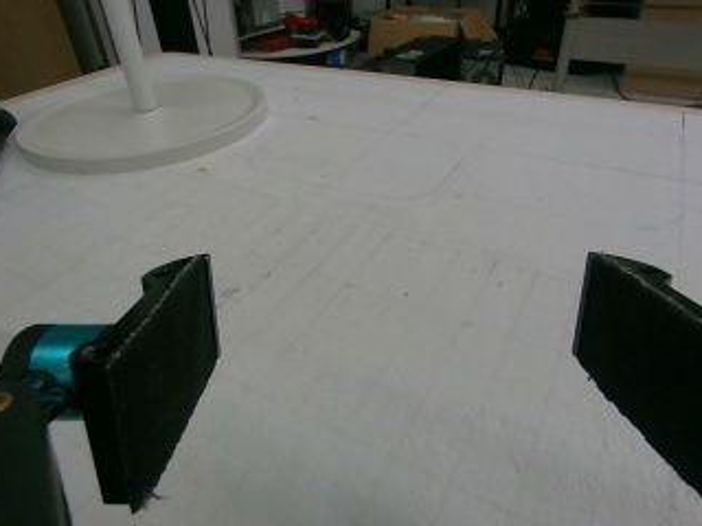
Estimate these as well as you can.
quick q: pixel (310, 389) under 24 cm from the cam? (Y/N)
Y

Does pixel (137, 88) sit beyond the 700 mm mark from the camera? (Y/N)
N

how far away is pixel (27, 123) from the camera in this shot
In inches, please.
15.7 in

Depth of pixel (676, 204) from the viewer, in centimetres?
27.4 cm

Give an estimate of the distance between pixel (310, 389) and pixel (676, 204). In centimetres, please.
23.8 cm

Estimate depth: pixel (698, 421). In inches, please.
2.7 in

